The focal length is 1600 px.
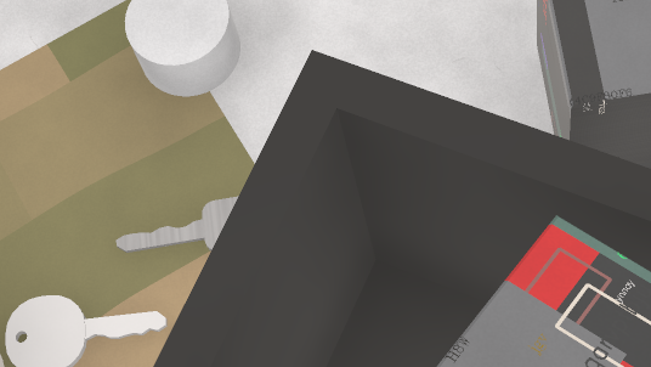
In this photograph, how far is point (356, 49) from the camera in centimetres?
57.5

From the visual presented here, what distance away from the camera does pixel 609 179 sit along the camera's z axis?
0.415 m

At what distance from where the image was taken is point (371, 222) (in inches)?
19.95

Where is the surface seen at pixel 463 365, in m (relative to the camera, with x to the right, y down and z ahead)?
(0.030, 0.040, 0.353)

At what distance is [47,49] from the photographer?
0.589 m

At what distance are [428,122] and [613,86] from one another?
0.079 meters

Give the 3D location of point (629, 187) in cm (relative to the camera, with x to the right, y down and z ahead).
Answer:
(7.9, 0.1, 41.3)

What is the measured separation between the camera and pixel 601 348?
1.179 feet

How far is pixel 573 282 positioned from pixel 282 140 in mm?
98

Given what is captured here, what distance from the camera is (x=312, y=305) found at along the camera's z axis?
18.98 inches

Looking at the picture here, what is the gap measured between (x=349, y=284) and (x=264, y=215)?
0.327 ft

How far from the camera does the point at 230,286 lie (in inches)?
16.36

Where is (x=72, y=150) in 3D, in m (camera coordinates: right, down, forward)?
(-0.090, -0.012, 0.571)

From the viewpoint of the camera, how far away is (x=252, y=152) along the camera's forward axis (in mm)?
564

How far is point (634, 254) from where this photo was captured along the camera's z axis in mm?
434
